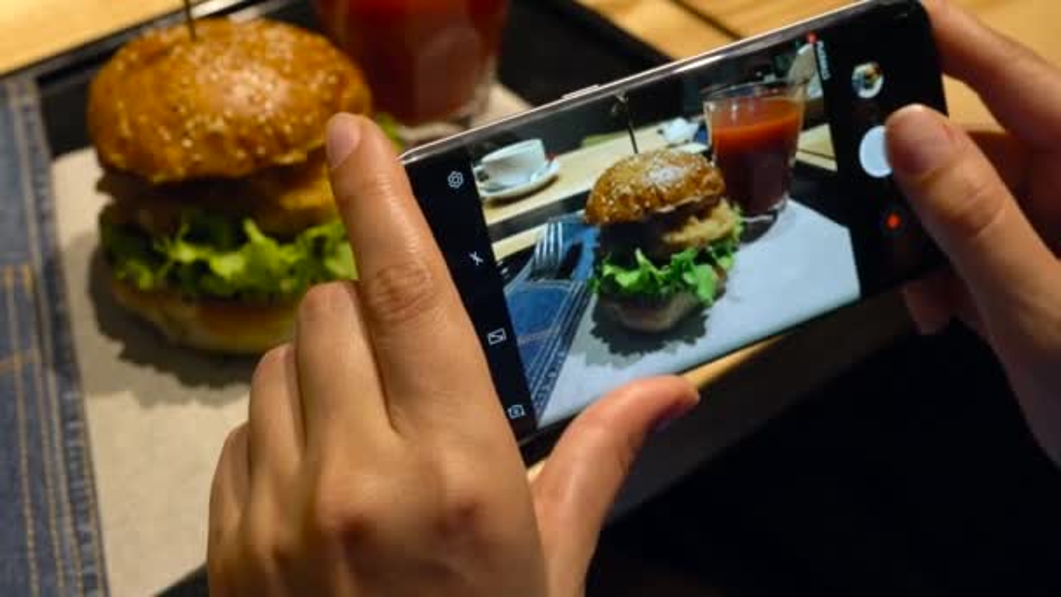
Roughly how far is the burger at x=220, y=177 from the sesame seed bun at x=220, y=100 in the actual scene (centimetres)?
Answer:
Approximately 3 centimetres
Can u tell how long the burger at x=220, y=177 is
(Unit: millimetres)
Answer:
Approximately 121 millimetres
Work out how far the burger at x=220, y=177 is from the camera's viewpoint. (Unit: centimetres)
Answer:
Approximately 60 centimetres
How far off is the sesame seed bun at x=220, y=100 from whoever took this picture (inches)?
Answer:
Approximately 24 inches
